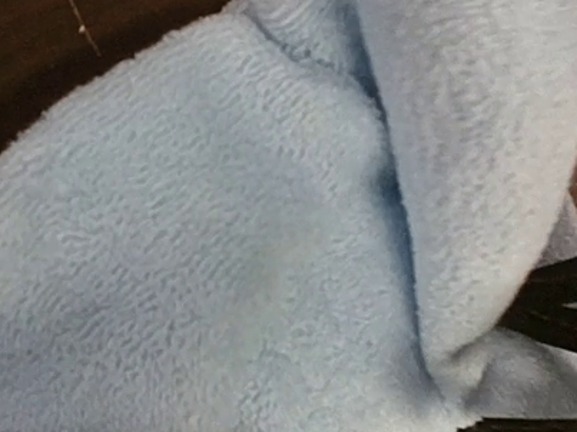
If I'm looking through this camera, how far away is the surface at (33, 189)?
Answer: 7.4 cm
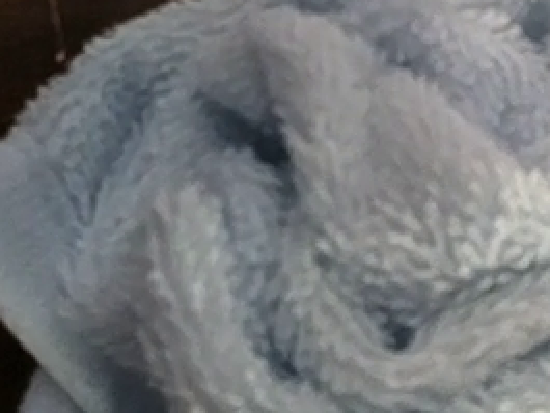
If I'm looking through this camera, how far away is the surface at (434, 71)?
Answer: 7.5 cm
